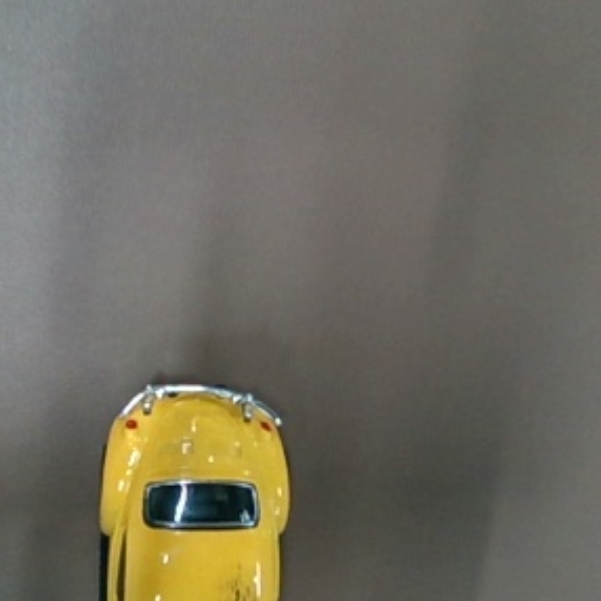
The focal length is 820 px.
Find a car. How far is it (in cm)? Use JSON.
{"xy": [196, 501], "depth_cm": 17.4}
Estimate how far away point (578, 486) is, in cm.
21.3
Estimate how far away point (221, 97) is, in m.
0.189
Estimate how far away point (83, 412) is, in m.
0.198
